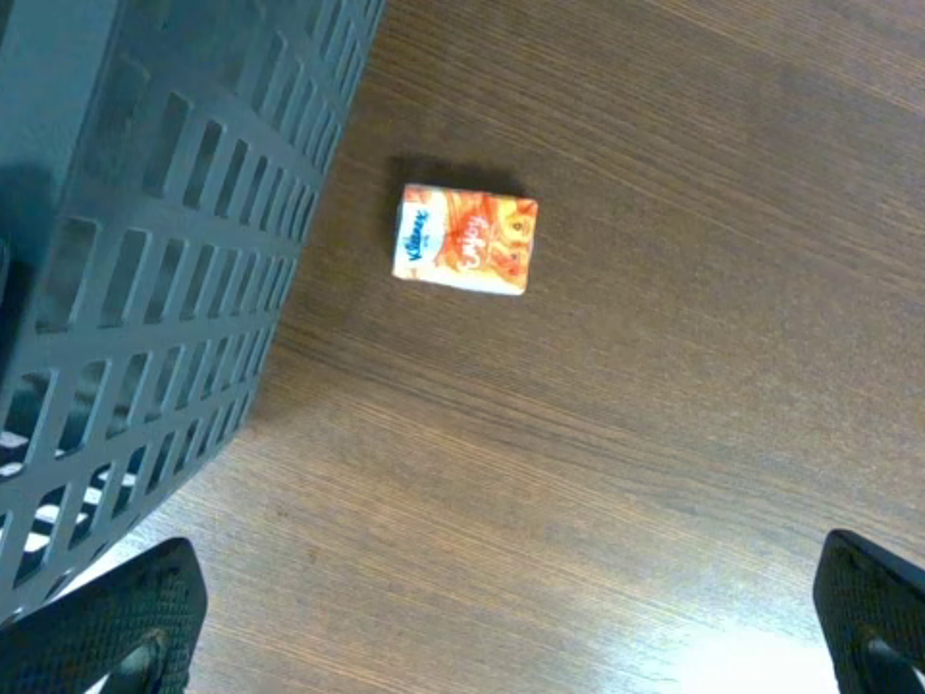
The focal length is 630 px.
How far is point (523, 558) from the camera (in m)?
0.385
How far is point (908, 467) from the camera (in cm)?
38.3
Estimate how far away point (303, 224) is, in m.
0.332
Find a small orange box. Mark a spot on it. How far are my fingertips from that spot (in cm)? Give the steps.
Where the fingertips would meet: pixel (508, 569), depth ≈ 9.5 cm
Small orange box: pixel (463, 228), depth ≈ 34.5 cm
Forward = object depth − fingertip depth = 34.5 − 9.5 = 25.0 cm
Right of the fingertips ≈ -2.7 cm
Down from the fingertips ≈ -10.0 cm
Distance = √(forward² + right² + down²) = √(25.0² + (-2.7)² + (-10.0)²) = 27.1 cm
